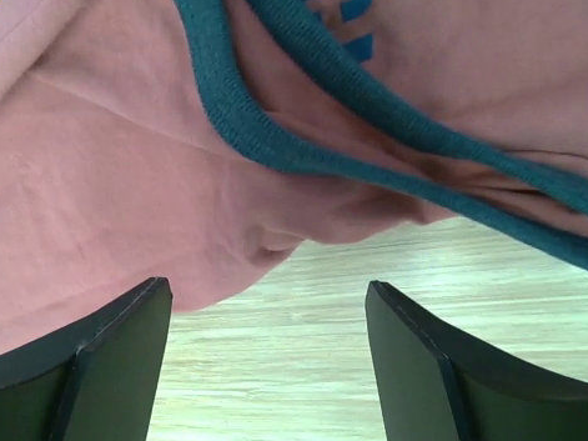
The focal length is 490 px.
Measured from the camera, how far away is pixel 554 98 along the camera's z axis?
0.497 feet

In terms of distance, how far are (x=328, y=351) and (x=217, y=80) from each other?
0.121m

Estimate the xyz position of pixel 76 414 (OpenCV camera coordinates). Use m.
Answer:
(-0.036, 0.032, 0.079)

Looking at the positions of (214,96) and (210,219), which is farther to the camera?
(210,219)

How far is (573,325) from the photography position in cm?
17.5

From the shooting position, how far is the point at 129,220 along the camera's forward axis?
0.198 m

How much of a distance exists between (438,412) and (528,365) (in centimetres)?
1.7

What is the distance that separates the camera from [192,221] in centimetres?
18.5

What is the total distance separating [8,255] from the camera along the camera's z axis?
0.233m

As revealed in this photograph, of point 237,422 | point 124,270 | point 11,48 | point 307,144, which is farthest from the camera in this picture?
point 237,422

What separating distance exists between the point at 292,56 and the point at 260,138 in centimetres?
3.1

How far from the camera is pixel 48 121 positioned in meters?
0.195

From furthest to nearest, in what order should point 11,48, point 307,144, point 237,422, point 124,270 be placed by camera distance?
point 237,422
point 124,270
point 11,48
point 307,144

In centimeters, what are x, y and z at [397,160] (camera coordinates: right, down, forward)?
(3.2, -1.9, 15.6)

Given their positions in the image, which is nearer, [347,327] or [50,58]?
[50,58]

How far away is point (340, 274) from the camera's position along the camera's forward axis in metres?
0.193

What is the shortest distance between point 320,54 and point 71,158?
11.4cm

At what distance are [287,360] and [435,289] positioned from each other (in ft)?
0.238

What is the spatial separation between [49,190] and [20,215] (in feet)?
0.081

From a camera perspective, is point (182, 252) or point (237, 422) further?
point (237, 422)

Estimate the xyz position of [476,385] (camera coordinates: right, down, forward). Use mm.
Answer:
(26, 24, 71)

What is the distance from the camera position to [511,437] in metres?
0.060

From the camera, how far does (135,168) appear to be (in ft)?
0.621
